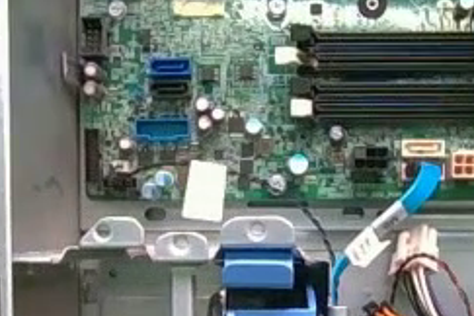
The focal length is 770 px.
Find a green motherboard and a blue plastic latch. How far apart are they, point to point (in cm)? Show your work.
Green motherboard: pixel (320, 6), depth ≈ 31.7 cm
Blue plastic latch: pixel (250, 268), depth ≈ 17.7 cm
Offset across the image ≈ 11.1 cm
Depth offset = 31.7 - 17.7 = 14.0 cm
Straight-line distance = √(offset across the image² + depth offset²) = √(11.1² + 14.0²) = 17.9 cm
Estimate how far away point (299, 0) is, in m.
0.32
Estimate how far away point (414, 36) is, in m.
0.31
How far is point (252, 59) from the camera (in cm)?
32.0
